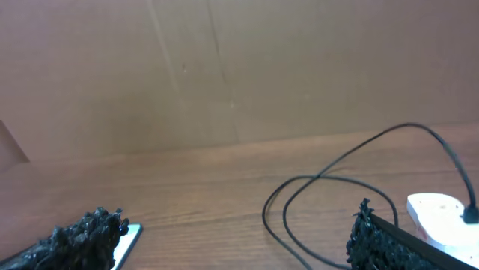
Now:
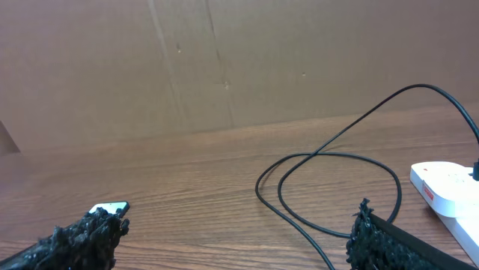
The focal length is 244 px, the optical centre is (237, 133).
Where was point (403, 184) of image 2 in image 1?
[399, 214]
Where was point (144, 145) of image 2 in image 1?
[151, 160]
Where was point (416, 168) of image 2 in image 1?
[412, 200]
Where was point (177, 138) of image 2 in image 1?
[184, 153]
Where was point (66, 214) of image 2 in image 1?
hidden
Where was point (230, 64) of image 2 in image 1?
[235, 84]
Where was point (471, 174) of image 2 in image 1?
[462, 216]
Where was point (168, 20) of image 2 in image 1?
[174, 42]
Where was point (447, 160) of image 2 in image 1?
[441, 190]
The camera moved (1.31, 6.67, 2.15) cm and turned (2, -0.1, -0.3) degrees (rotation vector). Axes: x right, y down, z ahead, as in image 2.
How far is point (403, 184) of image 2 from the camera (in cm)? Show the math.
Match in image 1: (399, 214)
Lens distortion: small
With the camera's turn undone = (399, 214) rotated by (-2, 0.1, 0.3) degrees = (401, 225)
Disparity in y = 225 - 184 = 41 px
Pixels from centre = 225 - 133 = 92 px
Depth = (focal length * move down - pixels from centre * move ahead) / disparity = (244 * 6.67 - 92 * 2.15) / 41 = (1627.48 - 197.8) / 41 = 1429.68 / 41 = 34.9 cm
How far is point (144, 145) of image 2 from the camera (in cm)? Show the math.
Match in image 1: (151, 160)
Lens distortion: small
With the camera's turn undone = (151, 160) rotated by (-2, 0.1, 0.3) degrees = (151, 168)
Disparity in y = 168 - 145 = 23 px
Pixels from centre = 168 - 133 = 35 px
Depth = (focal length * move down - pixels from centre * move ahead) / disparity = (244 * 6.67 - 35 * 2.15) / 23 = (1627.48 - 75.25) / 23 = 1552.23 / 23 = 67.5 cm
